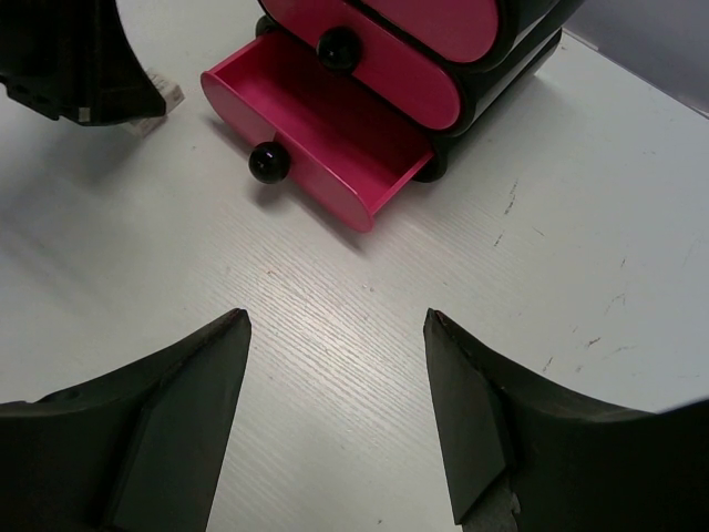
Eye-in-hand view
(1) distance camera the spot at pixel x=104, y=222
Answer in a sentence.
Solution: It's roughly 33 cm from the lens.
(2) What's the z-distance of the spot at pixel x=670, y=306 from the camera? Answer in a sentence.
Solution: It's about 35 cm away.
(3) How much distance separates the camera from the spot at pixel x=95, y=309? Tell me briefly.
Solution: About 30 cm.
(4) So how far away from us is the spot at pixel x=573, y=248 in this picture? Answer in a sentence.
Solution: The depth is 36 cm.
(5) What's the straight distance from the spot at pixel x=573, y=248 over to the spot at pixel x=104, y=222? Answer in a sentence.
Solution: I get 38 cm.
(6) How far from the camera would you say the spot at pixel x=49, y=225 is? Answer in a sentence.
Solution: The spot at pixel x=49, y=225 sits about 32 cm away.
(7) Looking at this photo, would you say the spot at pixel x=180, y=347 is nearer to the camera than the spot at pixel x=521, y=299? Reply YES or NO.
Solution: YES.
